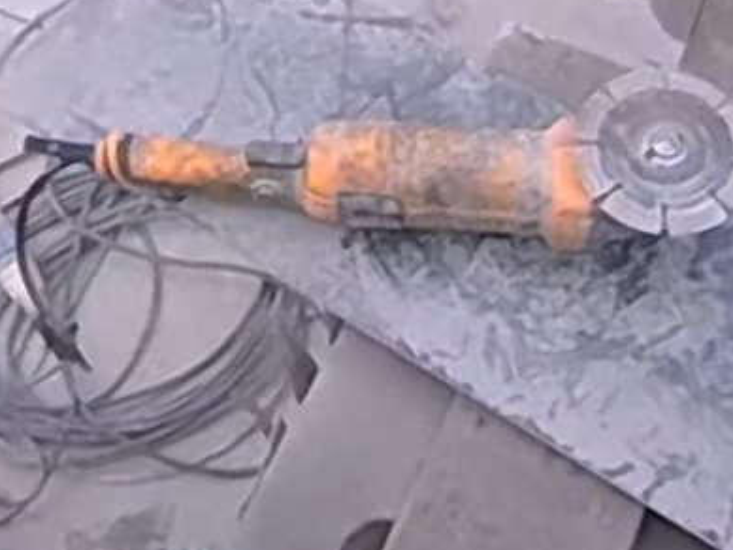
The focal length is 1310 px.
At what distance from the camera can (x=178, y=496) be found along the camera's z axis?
61.43 inches

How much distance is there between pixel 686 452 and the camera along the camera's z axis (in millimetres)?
785

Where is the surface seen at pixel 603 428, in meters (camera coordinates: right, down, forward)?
(0.144, 0.092, 0.793)

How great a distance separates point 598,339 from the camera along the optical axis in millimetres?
814

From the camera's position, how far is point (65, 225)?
165.7 centimetres

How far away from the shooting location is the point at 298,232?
83.7 centimetres

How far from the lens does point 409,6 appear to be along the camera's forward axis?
184.3 cm

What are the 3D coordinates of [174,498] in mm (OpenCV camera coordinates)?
(-218, 254, 1560)

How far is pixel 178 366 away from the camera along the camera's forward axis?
168.0 cm

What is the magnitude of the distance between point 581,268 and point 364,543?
8.50 inches

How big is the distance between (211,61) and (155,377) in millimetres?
838

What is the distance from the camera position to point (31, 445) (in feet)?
5.176

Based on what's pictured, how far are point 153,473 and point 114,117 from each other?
0.768m

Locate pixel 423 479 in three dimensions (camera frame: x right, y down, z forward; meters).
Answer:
(0.035, 0.122, 0.806)

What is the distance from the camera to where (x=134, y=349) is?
65.89 inches
